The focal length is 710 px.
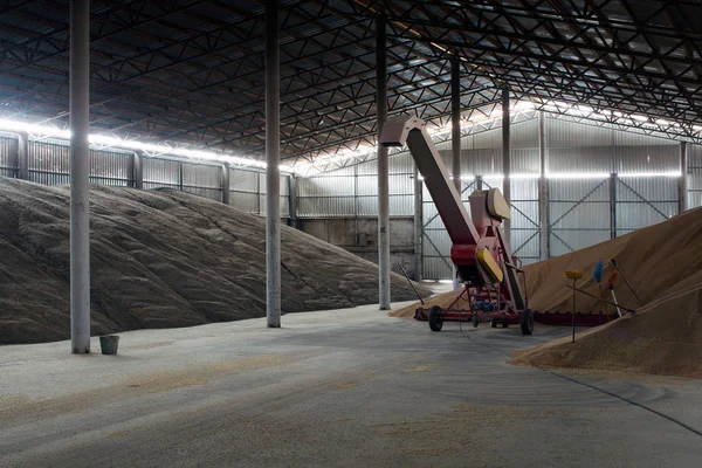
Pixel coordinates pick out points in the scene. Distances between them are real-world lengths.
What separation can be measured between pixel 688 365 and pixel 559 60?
16129 mm

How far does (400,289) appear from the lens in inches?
1238

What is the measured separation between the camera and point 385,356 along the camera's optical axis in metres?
13.5

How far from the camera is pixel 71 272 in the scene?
1412 centimetres

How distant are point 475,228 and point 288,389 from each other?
7902mm

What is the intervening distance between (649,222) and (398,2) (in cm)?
2499

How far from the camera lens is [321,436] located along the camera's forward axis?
7.14m

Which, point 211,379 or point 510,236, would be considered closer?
point 211,379

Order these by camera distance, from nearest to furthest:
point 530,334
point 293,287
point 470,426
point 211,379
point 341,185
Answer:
1. point 470,426
2. point 211,379
3. point 530,334
4. point 293,287
5. point 341,185

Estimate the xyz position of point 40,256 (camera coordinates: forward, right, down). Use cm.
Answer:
(1931, -844, 62)

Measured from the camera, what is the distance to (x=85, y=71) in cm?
1467

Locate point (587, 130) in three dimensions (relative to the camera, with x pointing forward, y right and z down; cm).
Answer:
(4416, 1471, -643)

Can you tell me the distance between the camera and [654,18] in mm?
19500

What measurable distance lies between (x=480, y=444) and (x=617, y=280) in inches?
527

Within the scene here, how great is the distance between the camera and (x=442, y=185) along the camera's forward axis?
15.6 meters

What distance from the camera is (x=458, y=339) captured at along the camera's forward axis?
1620 cm

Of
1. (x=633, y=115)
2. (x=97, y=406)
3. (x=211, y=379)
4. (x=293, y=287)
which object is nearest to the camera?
(x=97, y=406)

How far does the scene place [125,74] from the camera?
94.8 ft

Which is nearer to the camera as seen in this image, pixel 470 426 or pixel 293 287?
pixel 470 426

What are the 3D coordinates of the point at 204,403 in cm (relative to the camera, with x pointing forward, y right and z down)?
(897, -185, 213)

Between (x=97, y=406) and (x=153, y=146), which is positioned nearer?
(x=97, y=406)

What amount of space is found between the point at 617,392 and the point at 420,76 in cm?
2693

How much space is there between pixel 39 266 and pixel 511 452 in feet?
51.4
